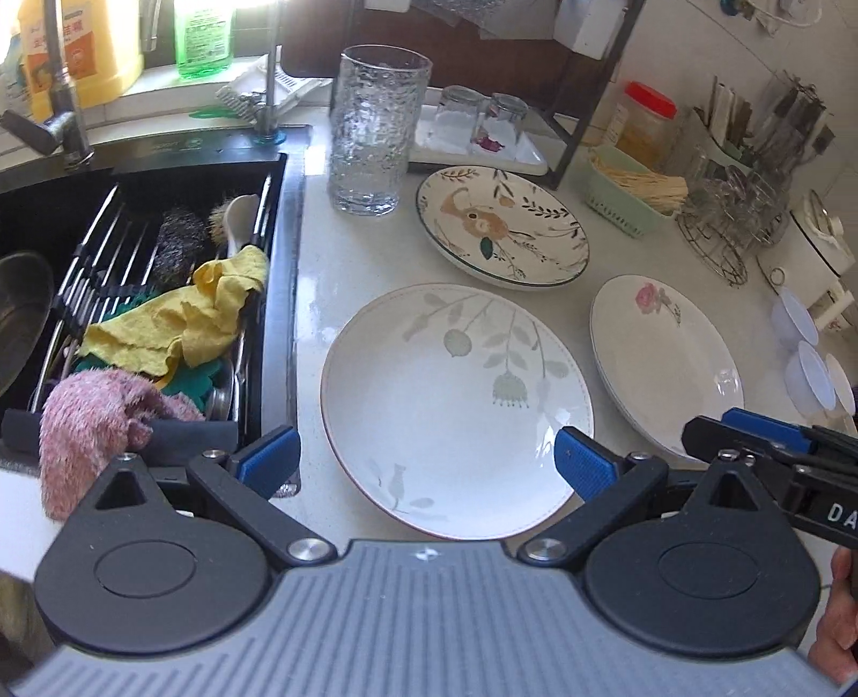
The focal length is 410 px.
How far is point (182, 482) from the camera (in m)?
0.08
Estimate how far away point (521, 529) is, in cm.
20.5
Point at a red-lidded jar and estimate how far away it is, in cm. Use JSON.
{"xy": [642, 124], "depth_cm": 49.8}
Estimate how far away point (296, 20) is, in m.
0.31
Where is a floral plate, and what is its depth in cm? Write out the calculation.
Pixel: (502, 228)
Opposite edges: (419, 187), (583, 269)
Apparent size = √((583 - 419)² + (269 - 187)²) = 183 px
Real size ≈ 18.0 cm
Distance = focal length × real size / apparent size = 410 × 18.0 / 183 = 40.3 cm
